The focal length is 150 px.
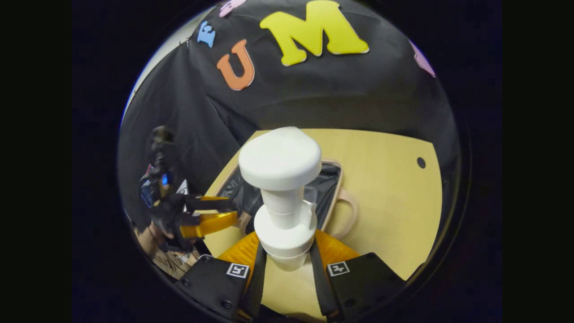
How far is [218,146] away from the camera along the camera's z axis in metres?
0.84

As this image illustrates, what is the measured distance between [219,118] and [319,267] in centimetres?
81.3

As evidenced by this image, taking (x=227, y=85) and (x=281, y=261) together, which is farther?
(x=227, y=85)

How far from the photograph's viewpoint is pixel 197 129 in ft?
2.38

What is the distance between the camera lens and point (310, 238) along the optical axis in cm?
9.3

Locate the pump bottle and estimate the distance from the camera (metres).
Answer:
(282, 202), 0.068 metres

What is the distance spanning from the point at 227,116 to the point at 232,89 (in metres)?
0.17

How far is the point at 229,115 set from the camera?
0.66 metres

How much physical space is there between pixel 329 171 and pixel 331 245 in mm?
327

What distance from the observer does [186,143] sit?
31.75 inches

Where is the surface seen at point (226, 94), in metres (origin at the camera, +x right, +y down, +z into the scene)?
(-0.275, -0.435, 0.562)

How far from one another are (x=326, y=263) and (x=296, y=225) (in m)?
0.04

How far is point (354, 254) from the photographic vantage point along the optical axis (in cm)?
8.4

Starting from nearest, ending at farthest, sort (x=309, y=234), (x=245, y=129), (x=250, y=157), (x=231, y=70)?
(x=250, y=157) < (x=309, y=234) < (x=231, y=70) < (x=245, y=129)

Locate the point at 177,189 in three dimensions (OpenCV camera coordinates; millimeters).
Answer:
(-917, 134, 1014)

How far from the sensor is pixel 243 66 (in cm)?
44.3

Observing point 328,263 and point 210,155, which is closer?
point 328,263

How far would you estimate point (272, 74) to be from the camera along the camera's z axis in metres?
0.49
